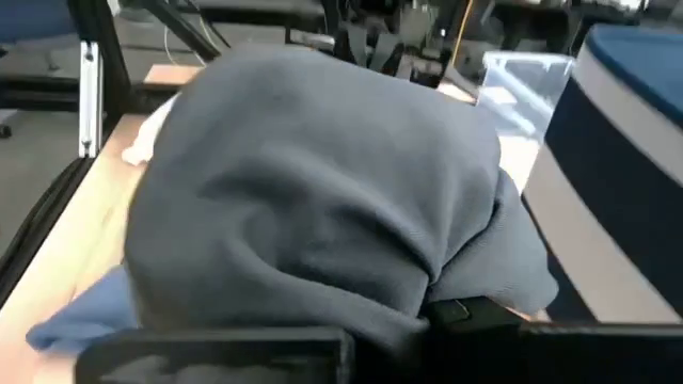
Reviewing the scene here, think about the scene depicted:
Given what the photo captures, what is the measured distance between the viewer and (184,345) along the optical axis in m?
0.034

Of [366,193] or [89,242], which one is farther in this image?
[89,242]

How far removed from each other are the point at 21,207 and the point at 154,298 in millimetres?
437

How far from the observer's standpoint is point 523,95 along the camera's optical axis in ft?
1.498

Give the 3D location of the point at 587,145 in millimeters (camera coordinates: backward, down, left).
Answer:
(-267, -37, -187)

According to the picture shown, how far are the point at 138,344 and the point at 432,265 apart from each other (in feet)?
0.179

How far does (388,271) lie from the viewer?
2.77 inches

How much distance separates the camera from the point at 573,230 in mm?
287

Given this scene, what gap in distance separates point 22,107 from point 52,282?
0.344 meters

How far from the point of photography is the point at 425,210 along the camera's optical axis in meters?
0.074

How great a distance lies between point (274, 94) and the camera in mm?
74

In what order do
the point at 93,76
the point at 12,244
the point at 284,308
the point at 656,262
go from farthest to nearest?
the point at 93,76
the point at 12,244
the point at 656,262
the point at 284,308

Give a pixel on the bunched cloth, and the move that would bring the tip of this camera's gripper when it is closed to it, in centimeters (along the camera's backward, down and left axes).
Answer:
(319, 192), offset (4.1, -1.9, 1.6)

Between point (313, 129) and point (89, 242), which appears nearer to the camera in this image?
point (313, 129)

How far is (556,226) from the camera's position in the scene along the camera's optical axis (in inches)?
12.22

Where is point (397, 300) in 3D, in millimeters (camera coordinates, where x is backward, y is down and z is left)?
(-70, 22, -10)

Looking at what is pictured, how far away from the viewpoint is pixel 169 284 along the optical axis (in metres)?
0.068

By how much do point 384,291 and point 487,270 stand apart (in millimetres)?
27
